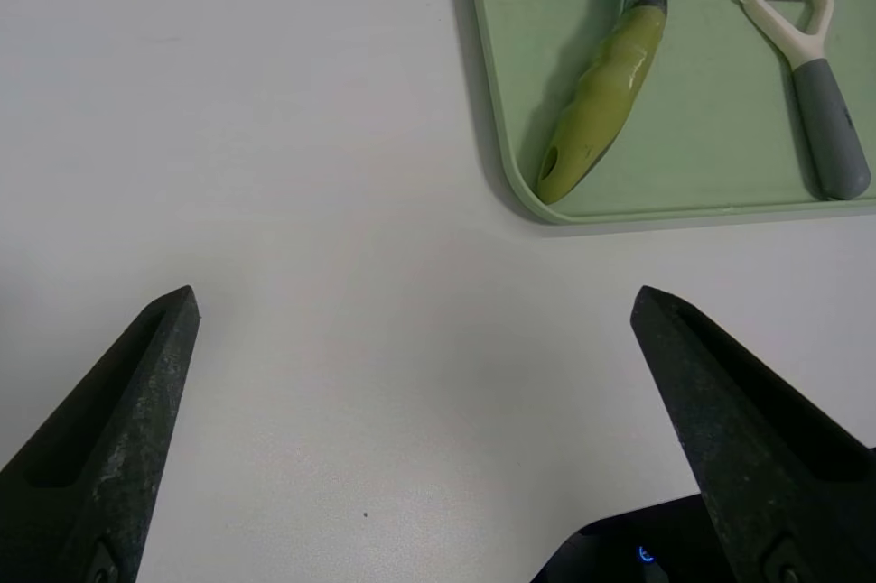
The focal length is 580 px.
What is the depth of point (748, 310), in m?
0.322
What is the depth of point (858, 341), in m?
0.343
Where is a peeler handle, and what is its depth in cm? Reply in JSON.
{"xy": [828, 136], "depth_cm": 33.7}
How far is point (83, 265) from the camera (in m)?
0.227
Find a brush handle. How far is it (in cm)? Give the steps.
Pixel: (595, 107)
Endpoints: (575, 85), (628, 114)
Apparent size = √((628 − 575)² + (114 − 85)²) = 60 px
Real size ≈ 2.9 cm
Distance = focal length × real size ÷ apparent size = 580 × 2.9 ÷ 60 = 28.0 cm
